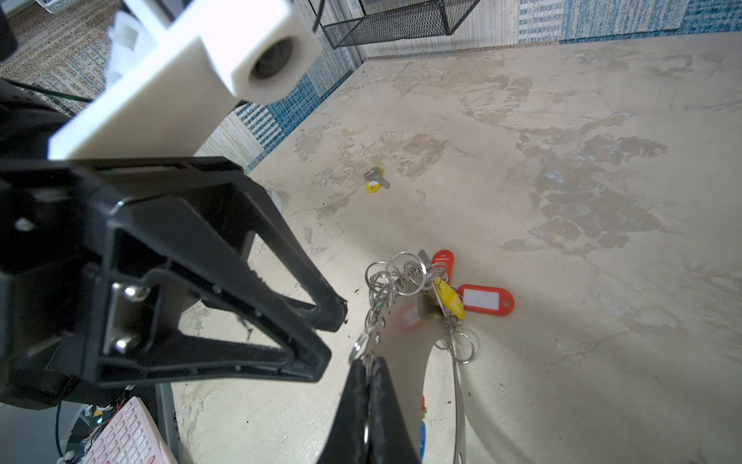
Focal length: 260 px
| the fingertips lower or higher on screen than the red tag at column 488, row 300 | lower |
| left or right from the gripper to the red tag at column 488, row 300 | right |
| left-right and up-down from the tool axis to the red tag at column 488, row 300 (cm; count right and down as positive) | (11.0, 7.0) |
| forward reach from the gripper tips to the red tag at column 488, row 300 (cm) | 11.7 |
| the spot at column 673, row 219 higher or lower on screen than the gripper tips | higher |
